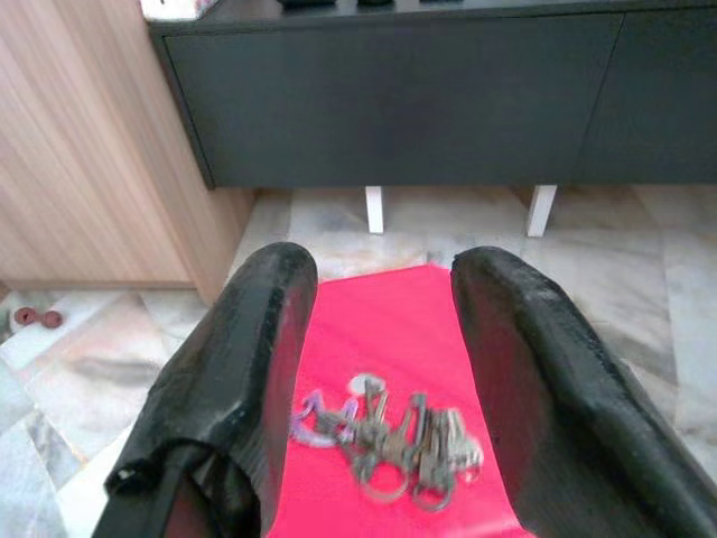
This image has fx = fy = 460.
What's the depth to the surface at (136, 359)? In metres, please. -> Looks like 0.942 metres.
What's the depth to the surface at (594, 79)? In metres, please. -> Looks like 0.750 metres.
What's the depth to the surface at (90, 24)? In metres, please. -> Looks like 0.637 metres.
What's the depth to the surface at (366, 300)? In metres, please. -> Looks like 0.446 metres.
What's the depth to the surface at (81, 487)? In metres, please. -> Looks like 0.775 metres.
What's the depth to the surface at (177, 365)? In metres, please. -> Looks like 0.064 metres.
